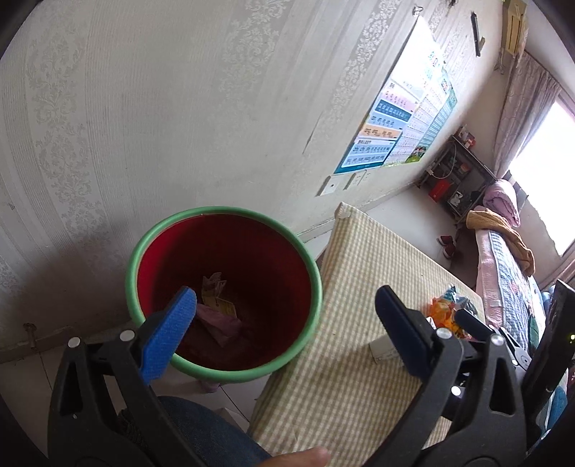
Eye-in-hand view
the purple wrapper near 219,316 camera range (m):
0.39
the surface at 471,216 depth value (m):
1.20
direct distance the purple wrapper near 219,316–the surface at 228,221 (m):
0.20
depth order the surface at 457,225 vs the surface at 412,220 - farther:
surface at 457,225
3D distance between the surface at 385,184 and the surface at 412,220 (m):
0.55
the surface at 228,221 distance to camera (m):
0.34
